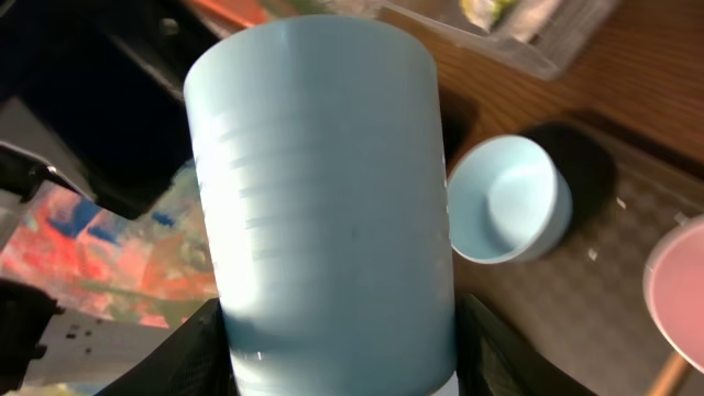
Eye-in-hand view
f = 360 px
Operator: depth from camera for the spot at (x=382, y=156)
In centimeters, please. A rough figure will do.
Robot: 8 cm
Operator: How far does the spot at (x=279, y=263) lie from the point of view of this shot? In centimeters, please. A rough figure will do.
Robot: 7 cm
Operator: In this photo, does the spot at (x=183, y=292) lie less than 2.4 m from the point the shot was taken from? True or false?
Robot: True
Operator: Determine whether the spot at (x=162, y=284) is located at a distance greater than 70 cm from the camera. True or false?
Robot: True
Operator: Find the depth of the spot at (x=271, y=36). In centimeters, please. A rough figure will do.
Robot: 7 cm
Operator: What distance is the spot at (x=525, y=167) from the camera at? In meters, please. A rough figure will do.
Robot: 0.34 m
